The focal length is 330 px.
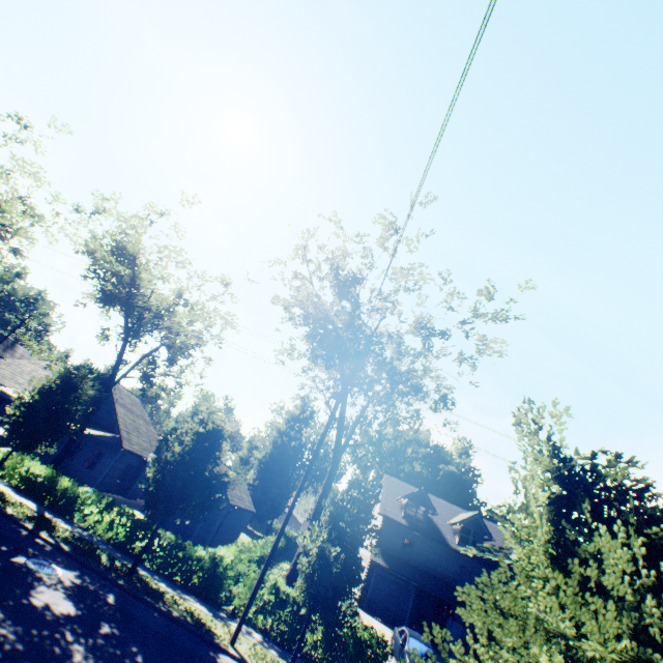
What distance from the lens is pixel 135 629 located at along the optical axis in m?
9.80

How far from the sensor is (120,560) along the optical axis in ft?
46.2

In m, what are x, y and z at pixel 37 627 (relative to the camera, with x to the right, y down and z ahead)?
(-6.94, 6.98, 7.83)

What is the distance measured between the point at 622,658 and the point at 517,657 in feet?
3.21

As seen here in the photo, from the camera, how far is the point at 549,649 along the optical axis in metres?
4.21

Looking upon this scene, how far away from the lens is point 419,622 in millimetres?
25922

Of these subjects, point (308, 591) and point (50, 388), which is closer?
point (308, 591)

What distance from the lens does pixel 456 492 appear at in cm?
6469

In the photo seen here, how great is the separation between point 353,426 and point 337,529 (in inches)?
403

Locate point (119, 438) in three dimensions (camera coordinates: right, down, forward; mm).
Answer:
(-17384, 8799, 27203)

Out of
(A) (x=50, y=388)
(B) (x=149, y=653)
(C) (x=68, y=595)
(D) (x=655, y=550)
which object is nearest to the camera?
(D) (x=655, y=550)

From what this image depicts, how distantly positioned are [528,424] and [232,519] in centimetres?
2932

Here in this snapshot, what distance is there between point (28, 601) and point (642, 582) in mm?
12975

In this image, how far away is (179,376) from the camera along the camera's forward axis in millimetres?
26812

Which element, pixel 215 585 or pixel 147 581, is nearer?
pixel 147 581

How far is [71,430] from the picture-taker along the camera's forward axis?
16.1 metres

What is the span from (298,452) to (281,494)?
10212 mm

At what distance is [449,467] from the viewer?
63844 millimetres

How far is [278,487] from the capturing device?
57156 millimetres

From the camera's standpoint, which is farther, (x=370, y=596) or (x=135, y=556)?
(x=370, y=596)

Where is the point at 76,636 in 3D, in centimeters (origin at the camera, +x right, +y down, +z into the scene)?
(-630, 753, 818)

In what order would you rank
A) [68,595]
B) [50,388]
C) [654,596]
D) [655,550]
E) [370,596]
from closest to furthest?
[654,596] < [655,550] < [68,595] < [50,388] < [370,596]

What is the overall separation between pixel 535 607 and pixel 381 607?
29177 mm
